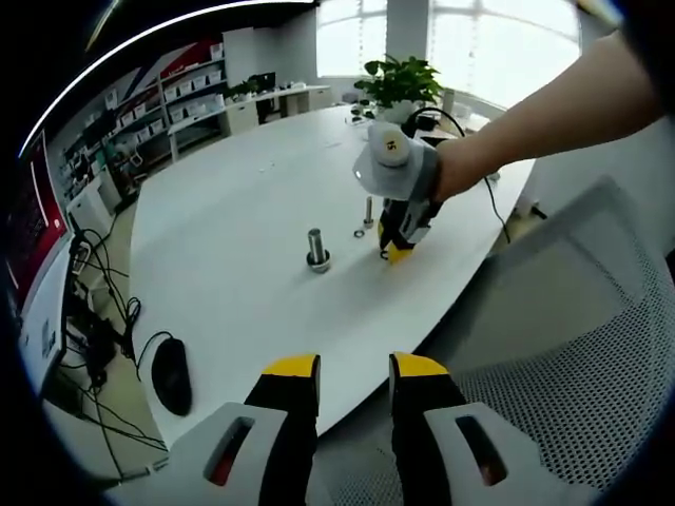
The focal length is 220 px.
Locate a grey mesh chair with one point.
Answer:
[569,348]

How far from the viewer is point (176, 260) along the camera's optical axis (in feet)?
1.14

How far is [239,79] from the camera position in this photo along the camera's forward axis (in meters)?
3.39

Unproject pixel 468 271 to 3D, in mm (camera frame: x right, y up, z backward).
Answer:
(194, -24, -331)

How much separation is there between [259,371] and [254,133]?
1.04 meters

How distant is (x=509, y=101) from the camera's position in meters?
1.58

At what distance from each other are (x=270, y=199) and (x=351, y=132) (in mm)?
526

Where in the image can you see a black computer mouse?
(171, 375)

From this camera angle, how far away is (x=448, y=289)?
1.020 feet

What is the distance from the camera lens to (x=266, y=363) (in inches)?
9.42

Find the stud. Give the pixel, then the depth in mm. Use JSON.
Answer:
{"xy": [317, 249], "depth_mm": 305}

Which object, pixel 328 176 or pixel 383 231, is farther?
pixel 328 176

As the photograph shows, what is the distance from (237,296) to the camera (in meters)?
0.30

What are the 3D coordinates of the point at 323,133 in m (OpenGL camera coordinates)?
(-0.111, 0.497, -0.797)

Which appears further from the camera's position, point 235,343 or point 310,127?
point 310,127

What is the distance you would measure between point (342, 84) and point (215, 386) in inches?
168.29

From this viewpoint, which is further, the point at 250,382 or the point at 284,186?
the point at 284,186

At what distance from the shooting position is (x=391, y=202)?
11.52 inches

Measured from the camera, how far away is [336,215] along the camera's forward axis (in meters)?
0.42

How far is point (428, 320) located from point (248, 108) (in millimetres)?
3199
